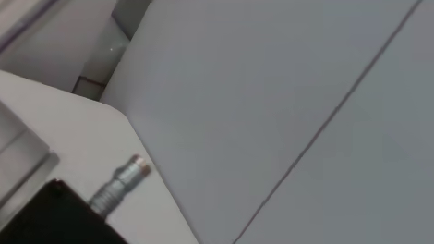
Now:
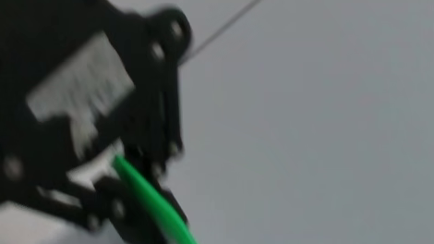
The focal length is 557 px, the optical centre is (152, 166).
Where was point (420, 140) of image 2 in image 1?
out of view
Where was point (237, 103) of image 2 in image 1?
[330, 232]
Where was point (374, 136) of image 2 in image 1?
out of view
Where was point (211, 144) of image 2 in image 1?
out of view
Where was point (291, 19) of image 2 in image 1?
[360, 145]
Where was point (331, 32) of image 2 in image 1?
[402, 151]
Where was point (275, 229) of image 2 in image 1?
out of view
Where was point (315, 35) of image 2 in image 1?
[387, 156]
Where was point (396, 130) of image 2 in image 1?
out of view
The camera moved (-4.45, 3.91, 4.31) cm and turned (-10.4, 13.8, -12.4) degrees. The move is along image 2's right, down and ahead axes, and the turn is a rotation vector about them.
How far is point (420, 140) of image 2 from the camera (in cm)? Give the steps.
In image 1: out of view, so can't triangulate
Depth ≈ 37.9 cm
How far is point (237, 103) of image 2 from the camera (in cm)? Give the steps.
In image 1: (330, 232)
Lens distortion: small
Without the rotation = (330, 232) rotated by (10.4, -13.8, 12.4) degrees = (183, 151)
Parallax in x = 183 - 237 = -54 px
Pixels from centre = 183 - 152 = 31 px
Depth = (focal length * move right - pixels from centre * move ahead) / parallax = (557 * (-4.45) - 31 * 4.31) / (-54) = (-2478.65 - 133.61) / (-54) = -2612.26 / (-54) = 48.4 cm
